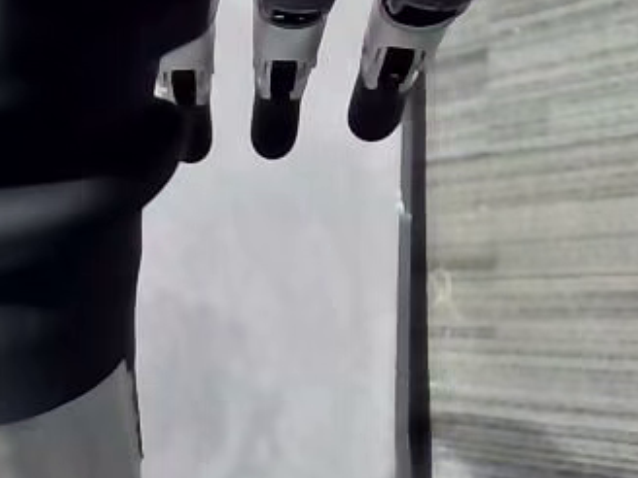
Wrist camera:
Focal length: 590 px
**How far from the camera would you say point 617,372 is, in centimetres?**
roughly 62.2 cm

**How far off is point 209,405 from point 592,82, in centimetres?**
roughly 55.2 cm

**which is nearer, point 209,405 or point 619,136**
point 209,405

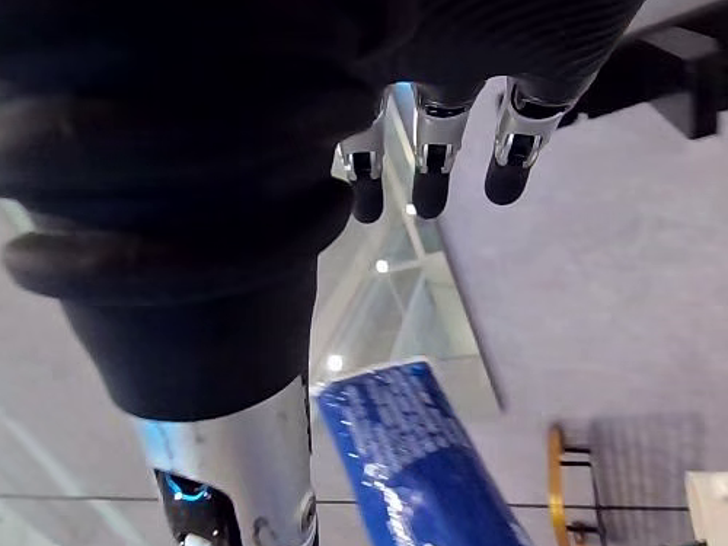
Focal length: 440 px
**How far from the camera would you say point 422,105 is, in centimetres?**
roughly 15.1 cm

**How far off is point 377,156 from point 172,367, in centimetres?**
roughly 12.5 cm

**which is nearer, point 673,452 or point 377,156**
point 377,156

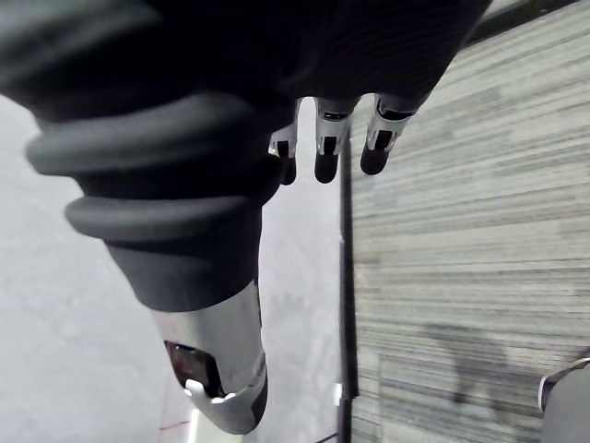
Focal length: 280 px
**How far from the camera would you say point 486,322 is, in centimetres?**
roughly 53.8 cm

**How far off is point 407,338 from point 371,185, in centimetres?**
roughly 41.1 cm

**which is nearer, point 71,348 or point 407,338**
point 71,348

